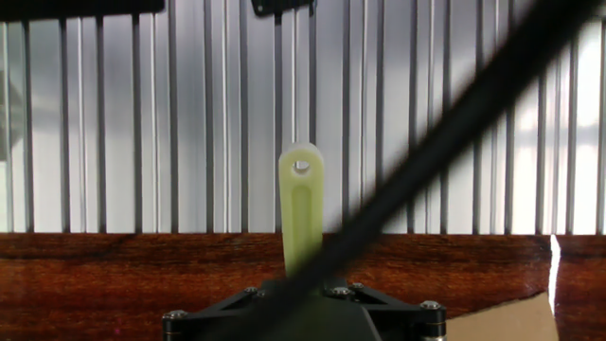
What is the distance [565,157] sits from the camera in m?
0.52

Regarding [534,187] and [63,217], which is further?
[534,187]

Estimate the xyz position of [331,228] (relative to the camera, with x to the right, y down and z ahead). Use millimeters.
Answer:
(30, 61, 502)

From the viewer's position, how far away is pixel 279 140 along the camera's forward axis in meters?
0.50

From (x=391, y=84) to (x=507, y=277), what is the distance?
0.892 feet

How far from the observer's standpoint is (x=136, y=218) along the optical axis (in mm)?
489

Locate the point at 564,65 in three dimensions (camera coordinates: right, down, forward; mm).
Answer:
(311, -134, 517)

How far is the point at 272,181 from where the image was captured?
0.50 m

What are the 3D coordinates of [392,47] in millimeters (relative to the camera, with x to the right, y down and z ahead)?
(101, -151, 503)

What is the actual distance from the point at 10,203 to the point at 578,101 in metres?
0.67

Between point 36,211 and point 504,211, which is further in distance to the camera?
point 504,211

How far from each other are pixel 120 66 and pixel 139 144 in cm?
8.9

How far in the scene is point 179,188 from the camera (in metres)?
0.49

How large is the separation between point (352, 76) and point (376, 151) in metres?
0.09

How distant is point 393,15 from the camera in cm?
50.1

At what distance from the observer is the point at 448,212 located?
1.692ft

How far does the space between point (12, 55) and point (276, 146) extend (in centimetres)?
30.8

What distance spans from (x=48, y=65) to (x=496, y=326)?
0.60 meters

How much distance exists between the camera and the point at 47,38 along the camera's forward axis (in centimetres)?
47.3

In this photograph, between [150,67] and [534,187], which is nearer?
[150,67]

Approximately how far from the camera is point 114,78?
1.578 feet
